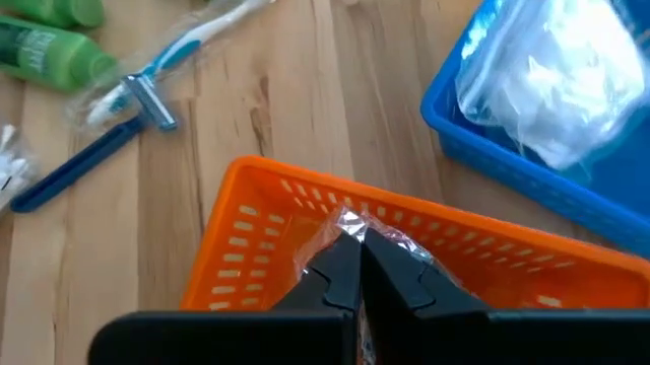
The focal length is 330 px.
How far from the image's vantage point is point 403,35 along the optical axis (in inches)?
7.50

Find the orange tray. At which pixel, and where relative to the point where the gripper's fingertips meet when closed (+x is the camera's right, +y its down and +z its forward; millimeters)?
[266,211], offset (-41, -5, 45)

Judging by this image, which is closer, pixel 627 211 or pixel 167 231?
pixel 627 211

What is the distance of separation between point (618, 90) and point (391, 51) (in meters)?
0.107

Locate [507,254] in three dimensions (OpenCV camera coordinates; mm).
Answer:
(68, 28, 127)

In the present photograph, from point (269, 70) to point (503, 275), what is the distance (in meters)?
0.167

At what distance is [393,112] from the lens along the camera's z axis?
182 mm

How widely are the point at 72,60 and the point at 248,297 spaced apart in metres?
0.182

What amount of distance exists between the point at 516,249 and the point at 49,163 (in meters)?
0.263

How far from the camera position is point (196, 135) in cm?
19.9

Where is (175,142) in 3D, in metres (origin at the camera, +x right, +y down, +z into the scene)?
(-0.095, -0.025, 0.200)

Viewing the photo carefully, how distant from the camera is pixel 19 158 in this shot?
0.210 m

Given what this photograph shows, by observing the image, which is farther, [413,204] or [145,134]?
[145,134]

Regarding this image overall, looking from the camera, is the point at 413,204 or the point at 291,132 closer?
the point at 413,204

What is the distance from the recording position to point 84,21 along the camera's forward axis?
0.220 meters

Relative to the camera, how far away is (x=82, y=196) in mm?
202

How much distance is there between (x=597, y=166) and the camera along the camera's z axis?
0.156 meters

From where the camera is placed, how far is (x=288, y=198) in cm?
15.0
